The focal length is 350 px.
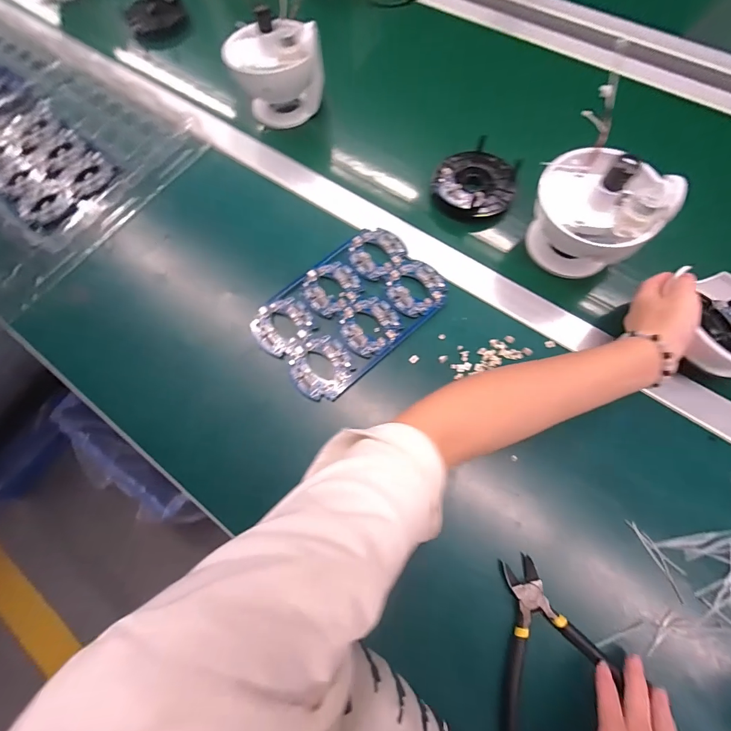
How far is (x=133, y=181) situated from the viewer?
46.4 cm

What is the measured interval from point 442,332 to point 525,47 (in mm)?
557

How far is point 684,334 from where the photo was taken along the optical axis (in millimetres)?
287

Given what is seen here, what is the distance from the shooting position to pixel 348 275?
0.404 meters

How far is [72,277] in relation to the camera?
0.439m

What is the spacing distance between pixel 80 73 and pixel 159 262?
35.3 centimetres

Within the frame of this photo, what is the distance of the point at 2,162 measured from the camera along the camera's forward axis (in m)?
0.497

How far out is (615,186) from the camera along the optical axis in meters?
0.328

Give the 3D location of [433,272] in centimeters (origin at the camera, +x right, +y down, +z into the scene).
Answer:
(7.8, -10.7, 40.1)

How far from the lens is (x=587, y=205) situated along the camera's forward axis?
357mm

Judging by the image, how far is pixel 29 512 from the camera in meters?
1.038

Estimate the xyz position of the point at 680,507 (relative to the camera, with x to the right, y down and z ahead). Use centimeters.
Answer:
(28.3, 12.8, 31.3)

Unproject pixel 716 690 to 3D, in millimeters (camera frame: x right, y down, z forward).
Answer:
(275, 254, 274)

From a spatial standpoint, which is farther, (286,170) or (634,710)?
(286,170)

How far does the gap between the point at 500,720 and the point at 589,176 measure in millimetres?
498

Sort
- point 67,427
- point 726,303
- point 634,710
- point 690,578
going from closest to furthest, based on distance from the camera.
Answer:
point 634,710, point 690,578, point 726,303, point 67,427

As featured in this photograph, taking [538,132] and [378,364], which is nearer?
[378,364]

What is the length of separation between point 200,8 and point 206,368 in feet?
3.054

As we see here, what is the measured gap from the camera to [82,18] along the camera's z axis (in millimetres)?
715

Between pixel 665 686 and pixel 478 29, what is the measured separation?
885 millimetres

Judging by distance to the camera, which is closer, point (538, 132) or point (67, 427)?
point (538, 132)

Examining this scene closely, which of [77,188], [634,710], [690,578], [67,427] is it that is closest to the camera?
[634,710]

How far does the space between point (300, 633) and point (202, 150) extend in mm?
574
